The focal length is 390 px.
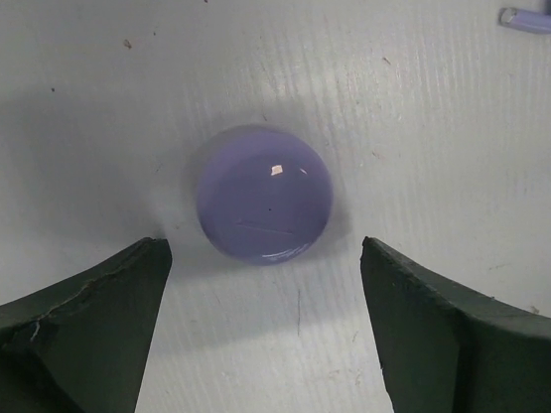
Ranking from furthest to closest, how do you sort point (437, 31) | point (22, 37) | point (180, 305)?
point (180, 305) > point (437, 31) > point (22, 37)

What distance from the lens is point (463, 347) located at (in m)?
0.072

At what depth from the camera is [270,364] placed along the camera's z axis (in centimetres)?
18.0

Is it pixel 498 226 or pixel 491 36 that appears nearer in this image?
pixel 491 36

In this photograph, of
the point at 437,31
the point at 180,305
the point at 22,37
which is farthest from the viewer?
the point at 180,305

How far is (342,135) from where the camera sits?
0.488 ft

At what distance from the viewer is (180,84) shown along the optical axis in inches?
5.22

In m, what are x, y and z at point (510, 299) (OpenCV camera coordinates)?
(0.113, 0.045, 0.191)

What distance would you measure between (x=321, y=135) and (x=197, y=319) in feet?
0.302

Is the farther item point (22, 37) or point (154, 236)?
point (154, 236)

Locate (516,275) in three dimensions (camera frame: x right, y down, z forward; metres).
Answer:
(0.113, 0.032, 0.186)

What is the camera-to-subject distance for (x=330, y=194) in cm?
14.3

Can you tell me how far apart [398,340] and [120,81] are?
4.66 inches

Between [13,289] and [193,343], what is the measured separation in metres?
0.075

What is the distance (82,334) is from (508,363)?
80 millimetres

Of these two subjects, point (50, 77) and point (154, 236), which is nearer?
point (50, 77)

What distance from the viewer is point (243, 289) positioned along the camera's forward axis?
0.164 m

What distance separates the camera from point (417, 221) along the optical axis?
0.549 feet

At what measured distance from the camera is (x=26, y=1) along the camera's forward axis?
0.382ft

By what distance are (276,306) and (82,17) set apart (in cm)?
13.1

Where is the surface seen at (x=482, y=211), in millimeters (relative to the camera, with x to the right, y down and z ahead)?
(89, 2, 171)

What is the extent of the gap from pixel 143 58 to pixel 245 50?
0.114 ft

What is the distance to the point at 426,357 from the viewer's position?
89 mm
